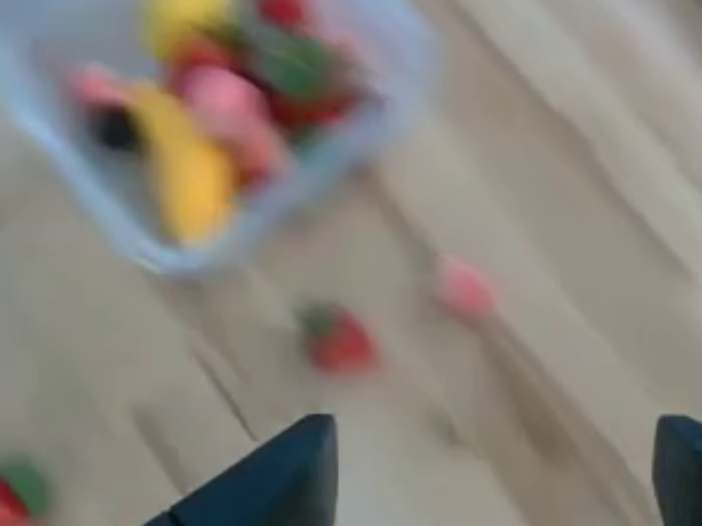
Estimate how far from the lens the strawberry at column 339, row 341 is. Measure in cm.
About 37 centimeters.
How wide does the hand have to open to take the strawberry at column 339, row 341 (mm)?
About 33 millimeters.
